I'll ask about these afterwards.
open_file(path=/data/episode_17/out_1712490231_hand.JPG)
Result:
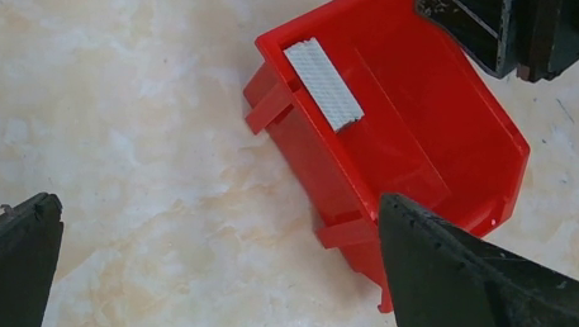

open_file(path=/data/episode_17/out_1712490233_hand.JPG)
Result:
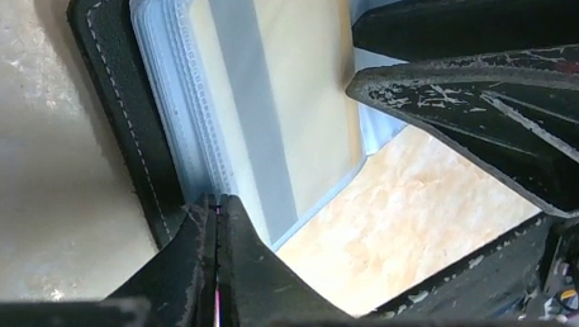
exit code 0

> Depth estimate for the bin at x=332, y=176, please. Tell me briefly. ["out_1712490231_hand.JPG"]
Close to 32.6 cm.
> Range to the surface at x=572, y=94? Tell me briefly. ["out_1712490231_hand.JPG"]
Roughly 48.8 cm.
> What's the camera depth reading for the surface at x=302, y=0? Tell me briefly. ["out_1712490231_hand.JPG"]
About 41.7 cm from the camera.
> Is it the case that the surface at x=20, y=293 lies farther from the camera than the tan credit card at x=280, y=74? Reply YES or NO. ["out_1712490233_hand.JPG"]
NO
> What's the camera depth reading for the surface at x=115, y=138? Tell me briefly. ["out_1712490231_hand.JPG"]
Roughly 34.2 cm.
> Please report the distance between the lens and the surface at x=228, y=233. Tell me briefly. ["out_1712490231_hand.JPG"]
Looks like 35.5 cm.
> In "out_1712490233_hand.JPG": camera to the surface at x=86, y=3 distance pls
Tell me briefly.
It's 10.5 cm away.
